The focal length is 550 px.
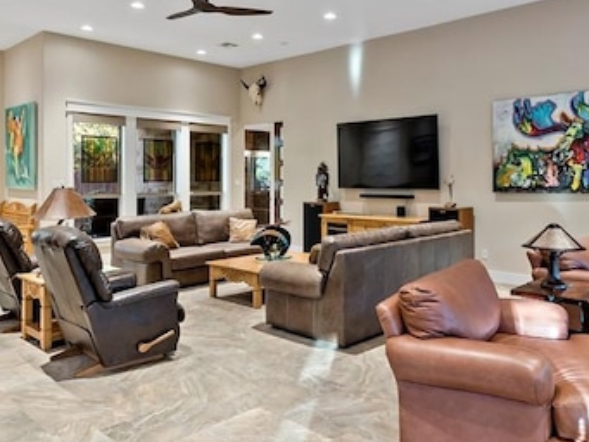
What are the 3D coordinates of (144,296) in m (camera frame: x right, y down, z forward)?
(-1.03, 0.51, 3.87)

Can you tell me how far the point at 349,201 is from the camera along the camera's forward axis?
27.9ft

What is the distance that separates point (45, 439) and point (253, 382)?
1.25 meters

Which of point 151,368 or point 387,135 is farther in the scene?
point 387,135

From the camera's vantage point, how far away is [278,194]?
968 centimetres

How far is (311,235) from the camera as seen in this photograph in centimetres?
868

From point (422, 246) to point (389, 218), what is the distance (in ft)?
8.44

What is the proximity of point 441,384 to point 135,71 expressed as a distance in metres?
7.57

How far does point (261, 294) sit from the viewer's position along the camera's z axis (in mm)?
5675

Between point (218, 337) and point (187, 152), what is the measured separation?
5294 mm

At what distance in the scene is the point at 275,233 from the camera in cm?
585

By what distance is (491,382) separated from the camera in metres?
2.25

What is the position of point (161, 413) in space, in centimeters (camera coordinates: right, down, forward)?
(-76, 109, 324)

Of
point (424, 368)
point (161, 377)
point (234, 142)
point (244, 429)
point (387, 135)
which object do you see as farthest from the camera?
point (234, 142)

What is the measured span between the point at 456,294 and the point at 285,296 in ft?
7.34

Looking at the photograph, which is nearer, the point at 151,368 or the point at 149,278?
the point at 151,368

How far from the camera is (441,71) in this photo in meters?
7.13

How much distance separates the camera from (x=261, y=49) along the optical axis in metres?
8.53

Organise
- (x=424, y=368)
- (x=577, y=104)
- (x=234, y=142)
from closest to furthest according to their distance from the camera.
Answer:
1. (x=424, y=368)
2. (x=577, y=104)
3. (x=234, y=142)

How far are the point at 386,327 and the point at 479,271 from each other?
0.83 m

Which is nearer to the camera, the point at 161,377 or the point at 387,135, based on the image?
the point at 161,377

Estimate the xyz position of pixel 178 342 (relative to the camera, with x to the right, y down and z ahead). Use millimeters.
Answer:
(-910, 954, 4445)

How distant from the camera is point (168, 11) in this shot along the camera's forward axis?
661cm
